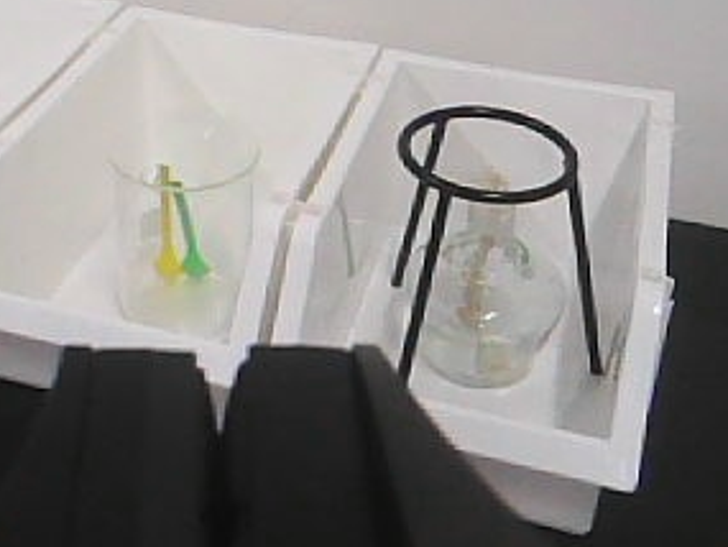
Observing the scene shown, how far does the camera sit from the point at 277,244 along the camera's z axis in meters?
0.55

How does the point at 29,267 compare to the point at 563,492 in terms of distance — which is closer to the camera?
the point at 563,492

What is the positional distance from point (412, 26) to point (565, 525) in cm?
31.6

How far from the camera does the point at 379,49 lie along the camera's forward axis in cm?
69.9

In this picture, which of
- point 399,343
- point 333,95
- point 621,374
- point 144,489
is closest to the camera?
point 144,489

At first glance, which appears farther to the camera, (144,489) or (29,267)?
(29,267)

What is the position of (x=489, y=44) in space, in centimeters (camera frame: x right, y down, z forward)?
(7.4, -13.5, 75.0)

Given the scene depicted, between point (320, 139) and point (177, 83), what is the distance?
15.6 centimetres

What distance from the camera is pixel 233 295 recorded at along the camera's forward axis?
0.66 m

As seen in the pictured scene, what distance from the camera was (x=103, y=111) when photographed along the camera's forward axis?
688mm

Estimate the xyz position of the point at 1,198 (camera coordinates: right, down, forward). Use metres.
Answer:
(-0.173, -0.035, 0.591)

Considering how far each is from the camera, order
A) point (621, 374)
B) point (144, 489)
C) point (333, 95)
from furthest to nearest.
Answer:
point (333, 95) > point (621, 374) > point (144, 489)

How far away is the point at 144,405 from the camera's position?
10.4 centimetres

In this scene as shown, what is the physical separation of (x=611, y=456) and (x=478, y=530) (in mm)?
448

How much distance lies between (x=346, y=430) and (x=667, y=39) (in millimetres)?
657

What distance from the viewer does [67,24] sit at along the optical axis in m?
0.74

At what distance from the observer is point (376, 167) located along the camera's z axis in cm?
64.7

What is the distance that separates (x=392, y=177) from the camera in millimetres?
676

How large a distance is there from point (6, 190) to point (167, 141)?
0.16 metres

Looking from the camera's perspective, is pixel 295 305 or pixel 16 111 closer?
pixel 295 305

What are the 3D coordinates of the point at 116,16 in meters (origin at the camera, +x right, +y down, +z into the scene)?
(-0.145, -0.150, 0.723)

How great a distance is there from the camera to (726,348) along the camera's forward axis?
27.10 inches

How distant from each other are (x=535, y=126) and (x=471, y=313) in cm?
9.2
